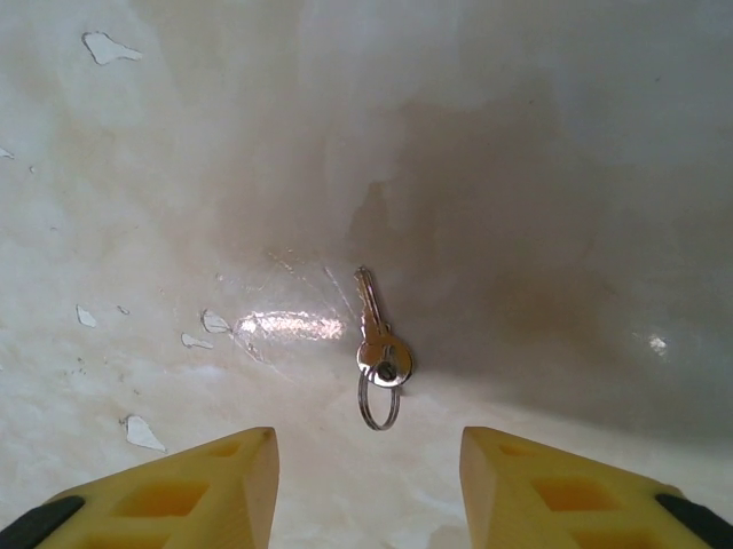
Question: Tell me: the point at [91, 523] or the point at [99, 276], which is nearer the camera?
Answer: The point at [91, 523].

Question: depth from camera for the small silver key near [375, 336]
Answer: 10.8 cm.

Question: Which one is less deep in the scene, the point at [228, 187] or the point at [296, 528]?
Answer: The point at [228, 187].

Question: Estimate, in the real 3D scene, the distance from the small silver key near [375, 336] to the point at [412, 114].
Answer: 5.1 cm.

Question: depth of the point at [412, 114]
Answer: 9.0 cm.

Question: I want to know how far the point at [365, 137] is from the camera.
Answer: 9.5 cm.

